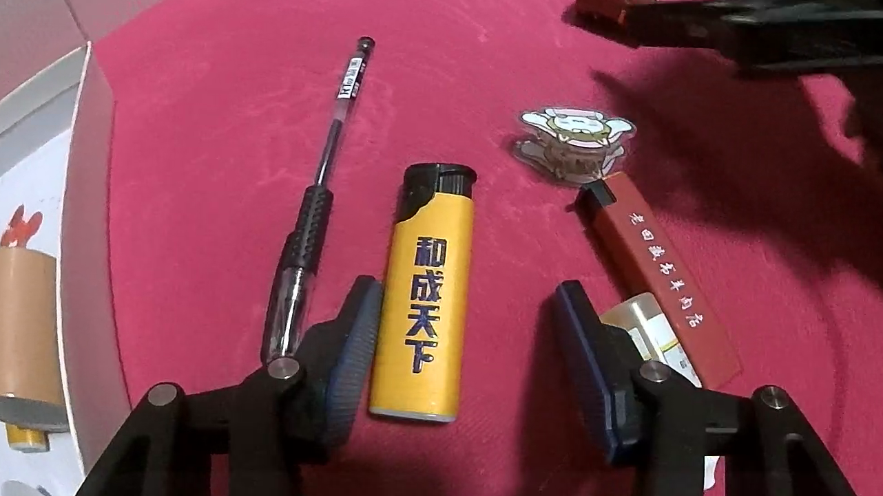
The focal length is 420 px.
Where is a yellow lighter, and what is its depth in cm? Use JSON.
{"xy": [420, 343], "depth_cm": 10.5}
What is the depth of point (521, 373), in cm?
11.3
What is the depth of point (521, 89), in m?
0.176
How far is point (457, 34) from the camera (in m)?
0.197
